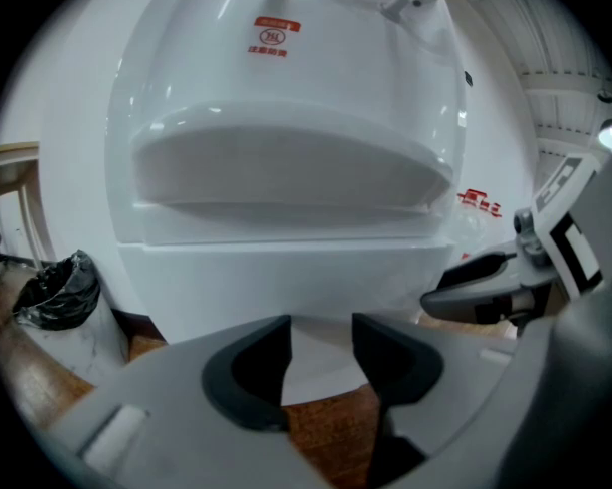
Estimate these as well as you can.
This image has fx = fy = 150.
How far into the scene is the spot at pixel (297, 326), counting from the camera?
11.1 cm.

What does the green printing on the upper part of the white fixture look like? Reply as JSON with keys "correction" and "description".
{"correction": "the printing is red, not green", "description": "a round emblem with characters above and below it"}

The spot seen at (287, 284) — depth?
10.2 cm.

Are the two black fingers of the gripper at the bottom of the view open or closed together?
Open, with a gap between

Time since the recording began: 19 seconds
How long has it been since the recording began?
It has been 19 seconds since the recording began.

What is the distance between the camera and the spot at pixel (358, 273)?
10.7 cm.

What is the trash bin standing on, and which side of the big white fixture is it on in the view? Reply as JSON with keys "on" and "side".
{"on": "brown floor", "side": "left"}

